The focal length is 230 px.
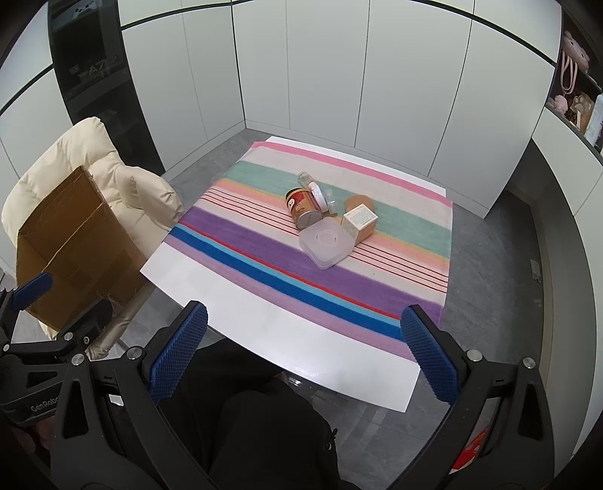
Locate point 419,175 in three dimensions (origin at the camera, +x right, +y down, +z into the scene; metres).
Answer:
(0.674, -0.361, 1.186)

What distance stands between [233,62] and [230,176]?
1.252 meters

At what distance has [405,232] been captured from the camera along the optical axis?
1.475ft

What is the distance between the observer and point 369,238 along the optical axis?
44.0 cm

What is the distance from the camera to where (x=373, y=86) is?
0.963 metres

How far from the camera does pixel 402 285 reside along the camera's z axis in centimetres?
37.9

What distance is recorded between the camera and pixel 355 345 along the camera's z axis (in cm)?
32.1

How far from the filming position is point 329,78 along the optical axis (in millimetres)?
1049

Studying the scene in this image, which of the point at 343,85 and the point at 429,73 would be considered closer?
the point at 429,73

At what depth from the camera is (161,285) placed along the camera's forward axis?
0.378 metres

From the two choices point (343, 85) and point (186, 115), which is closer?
point (343, 85)

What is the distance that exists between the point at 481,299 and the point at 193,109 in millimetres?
1884

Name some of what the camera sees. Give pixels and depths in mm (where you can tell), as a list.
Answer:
- jar [303, 211]: 415 mm
- little carton [360, 222]: 399 mm
- striped cloth [264, 245]: 433 mm
- flat clear plastic box [326, 241]
- tabletop [286, 331]: 335 mm

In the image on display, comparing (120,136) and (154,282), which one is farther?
(120,136)

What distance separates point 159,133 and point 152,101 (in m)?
0.204

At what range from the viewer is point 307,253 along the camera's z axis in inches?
16.23

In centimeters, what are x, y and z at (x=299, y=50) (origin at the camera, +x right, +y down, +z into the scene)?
(-1.7, -104.3, 98.6)

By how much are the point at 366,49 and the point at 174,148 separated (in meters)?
1.221
